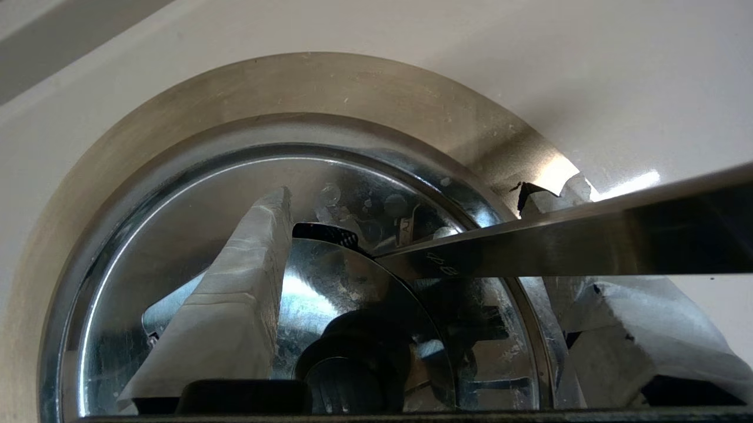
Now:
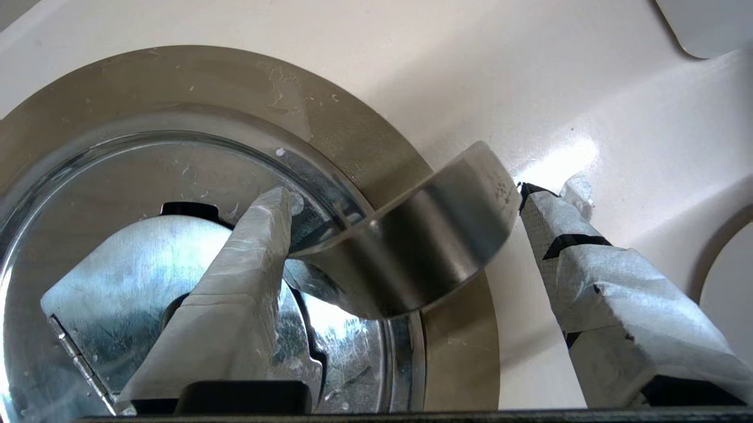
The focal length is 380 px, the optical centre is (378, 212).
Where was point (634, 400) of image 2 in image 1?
on the gripper
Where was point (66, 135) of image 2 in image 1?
[196, 137]
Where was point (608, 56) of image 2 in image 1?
out of view
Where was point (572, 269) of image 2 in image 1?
on the gripper
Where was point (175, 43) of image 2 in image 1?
[334, 49]
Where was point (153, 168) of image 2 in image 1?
[291, 183]
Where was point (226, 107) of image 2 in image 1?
[383, 125]
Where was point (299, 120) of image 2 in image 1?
[467, 147]
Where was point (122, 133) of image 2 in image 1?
[259, 141]
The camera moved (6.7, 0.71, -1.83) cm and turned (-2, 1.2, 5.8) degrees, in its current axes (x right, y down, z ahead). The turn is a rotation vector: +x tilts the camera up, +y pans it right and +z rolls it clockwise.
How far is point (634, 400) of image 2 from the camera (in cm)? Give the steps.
In image 1: it moves with the camera, so can't triangulate
Estimated depth: about 6.4 cm
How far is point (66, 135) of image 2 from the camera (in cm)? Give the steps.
In image 1: (196, 137)
Lens distortion: small
Without the rotation = (196, 137) rotated by (2, -1.2, -5.8) degrees = (177, 142)
Shift in x = 177 - 66 = 111 px
Pixels from centre = 177 - 378 = -201 px
Depth = (focal length * move right - pixels from centre * move ahead) / shift = (380 * 6.7 - (-201) * (-1.83)) / 111 = (2546 - 367.83) / 111 = 2178.17 / 111 = 19.6 cm
